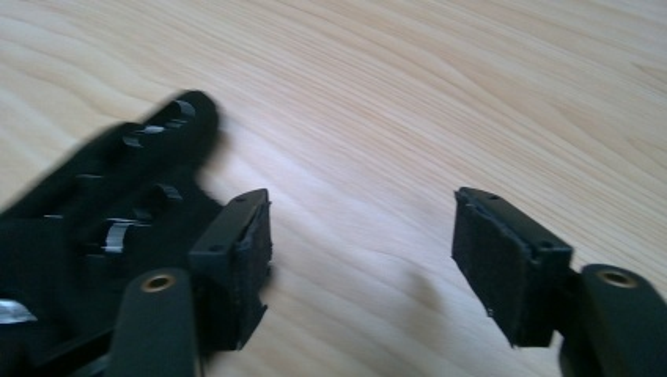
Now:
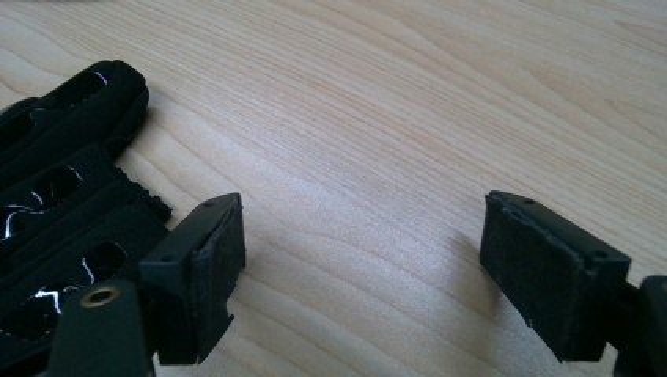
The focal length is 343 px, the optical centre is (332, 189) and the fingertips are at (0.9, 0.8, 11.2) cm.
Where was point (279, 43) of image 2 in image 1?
[331, 74]
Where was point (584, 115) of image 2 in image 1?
[606, 150]
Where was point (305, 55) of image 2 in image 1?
[356, 87]
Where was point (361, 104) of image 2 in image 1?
[407, 134]
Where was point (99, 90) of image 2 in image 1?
[183, 116]
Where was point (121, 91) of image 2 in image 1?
[201, 118]
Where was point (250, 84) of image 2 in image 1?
[308, 111]
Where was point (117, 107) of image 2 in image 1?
[198, 132]
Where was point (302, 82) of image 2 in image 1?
[354, 111]
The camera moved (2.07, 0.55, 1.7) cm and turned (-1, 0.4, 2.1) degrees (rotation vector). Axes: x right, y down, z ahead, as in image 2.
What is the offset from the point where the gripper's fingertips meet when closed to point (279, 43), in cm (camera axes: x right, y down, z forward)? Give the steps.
Match in image 1: (331, 74)
Lens distortion: small
Without the rotation = (331, 74) rotated by (1, -0.4, -2.1) degrees = (324, 67)
Parallax in x = 324 − 279 = 45 px
Pixels from centre = 324 − 332 = -8 px
Depth = (focal length × move right − pixels from centre × move ahead) ÷ parallax = (343 × 2.07 − (-8) × 1.7) ÷ 45 = (710.01 − (-13.6)) ÷ 45 = 723.61 ÷ 45 = 16.1 cm
Right of the camera = (x − centre x) × depth ÷ focal length = (279 − 332) × 16.1 ÷ 343 = -2.5 cm
Down from the camera = (y − centre y) × depth ÷ focal length = (43 − 189) × 16.1 ÷ 343 = -6.9 cm
From the fingertips = (right, down, depth) − fingertips = (-2.5, -6.9, 16.1) − (0.9, 0.8, 11.2) = (-3.4, -7.7, 4.9) cm
Between the fingers? no
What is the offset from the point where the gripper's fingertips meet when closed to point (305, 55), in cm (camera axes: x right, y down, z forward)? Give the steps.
Match in image 1: (356, 87)
Lens distortion: small
Without the rotation = (356, 87) rotated by (1, -0.4, -2.1) degrees = (350, 80)
Parallax in x = 350 − 305 = 45 px
Pixels from centre = 350 − 332 = 18 px
Depth = (focal length × move right − pixels from centre × move ahead) ÷ parallax = (343 × 2.07 − 18 × 1.7) ÷ 45 = (710.01 − 30.6) ÷ 45 = 679.41 ÷ 45 = 15.1 cm
Right of the camera = (x − centre x) × depth ÷ focal length = (305 − 332) × 15.1 ÷ 343 = -1.2 cm
Down from the camera = (y − centre y) × depth ÷ focal length = (55 − 189) × 15.1 ÷ 343 = -5.9 cm
From the fingertips = (right, down, depth) − fingertips = (-1.2, -5.9, 15.1) − (0.9, 0.8, 11.2) = (-2.1, -6.7, 3.9) cm
Between the fingers? no
